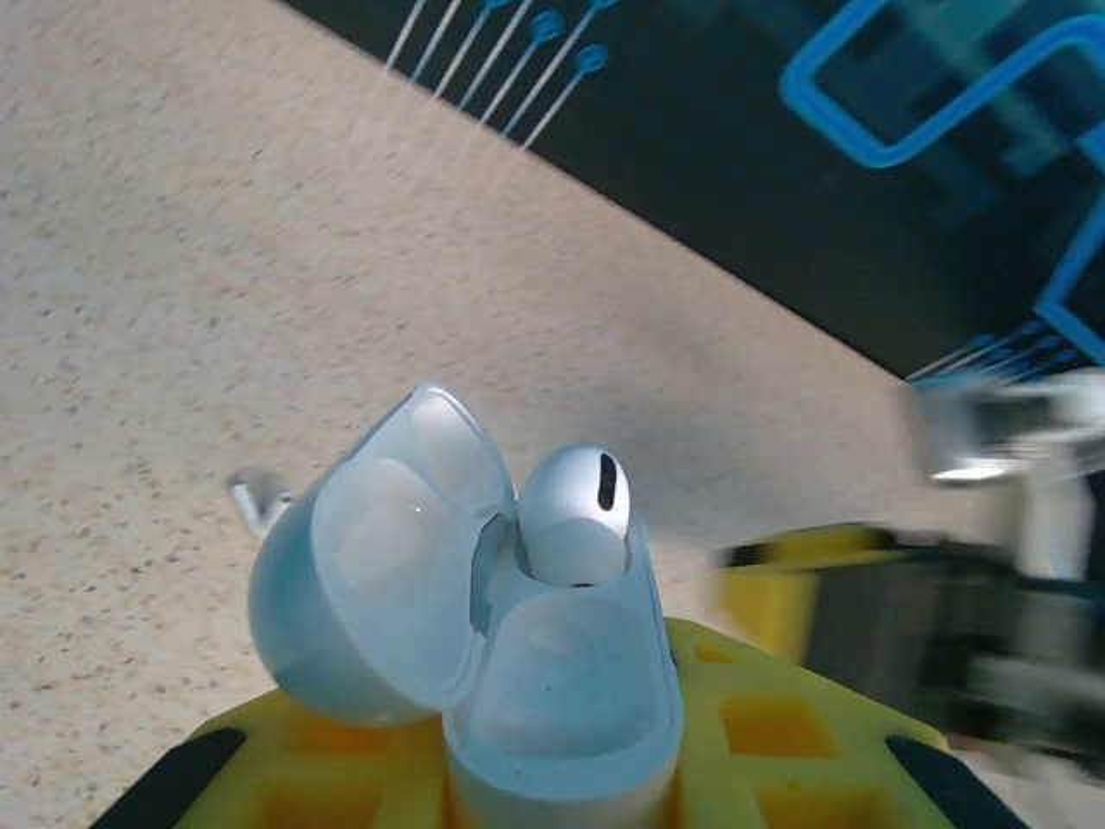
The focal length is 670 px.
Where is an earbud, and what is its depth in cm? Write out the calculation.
Location: (574, 501)
Endpoints: (518, 516), (629, 516)
Size in pixels = 629 - 518 = 111 px
True size ~ 1.4 cm
Depth = focal length * true size / size in pixels = 670 * 1.4 / 111 = 8.5 cm
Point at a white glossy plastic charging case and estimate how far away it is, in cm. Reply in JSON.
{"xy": [401, 612], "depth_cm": 6.1}
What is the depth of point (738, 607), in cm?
23.2
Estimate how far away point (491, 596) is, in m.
0.07
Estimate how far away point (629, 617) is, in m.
0.07
